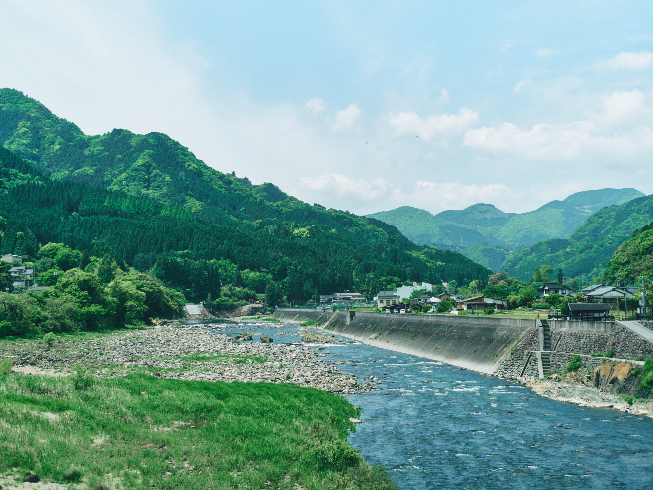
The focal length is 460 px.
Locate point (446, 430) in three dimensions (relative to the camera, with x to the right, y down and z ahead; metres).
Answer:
(7.12, 11.00, 27.16)

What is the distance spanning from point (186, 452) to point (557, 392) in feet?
92.0

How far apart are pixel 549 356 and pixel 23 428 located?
3883 centimetres

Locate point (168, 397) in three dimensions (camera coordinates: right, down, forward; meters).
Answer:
(-8.81, 8.50, 25.59)

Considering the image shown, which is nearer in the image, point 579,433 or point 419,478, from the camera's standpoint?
point 419,478

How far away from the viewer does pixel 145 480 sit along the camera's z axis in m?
15.7

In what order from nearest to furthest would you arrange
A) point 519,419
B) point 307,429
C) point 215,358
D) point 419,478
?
point 419,478 < point 307,429 < point 519,419 < point 215,358

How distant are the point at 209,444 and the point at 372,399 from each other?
57.5 feet

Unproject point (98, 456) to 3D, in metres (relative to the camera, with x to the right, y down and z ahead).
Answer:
(-8.39, 7.76, 16.86)

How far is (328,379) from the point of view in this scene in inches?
1598

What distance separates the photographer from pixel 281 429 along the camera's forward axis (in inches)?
920

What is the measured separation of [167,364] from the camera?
150 feet

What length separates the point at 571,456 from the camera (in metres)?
22.5

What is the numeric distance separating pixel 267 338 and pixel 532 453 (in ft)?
199

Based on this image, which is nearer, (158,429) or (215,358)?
(158,429)

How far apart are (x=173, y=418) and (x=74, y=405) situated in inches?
179

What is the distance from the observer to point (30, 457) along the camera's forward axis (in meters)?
15.2

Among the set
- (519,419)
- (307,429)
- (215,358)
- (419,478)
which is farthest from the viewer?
(215,358)

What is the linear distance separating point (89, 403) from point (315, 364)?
3067 centimetres

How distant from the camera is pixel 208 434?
70.4ft

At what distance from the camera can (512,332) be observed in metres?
47.4

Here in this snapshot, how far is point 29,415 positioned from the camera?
18.8 m

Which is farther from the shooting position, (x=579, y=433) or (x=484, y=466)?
(x=579, y=433)
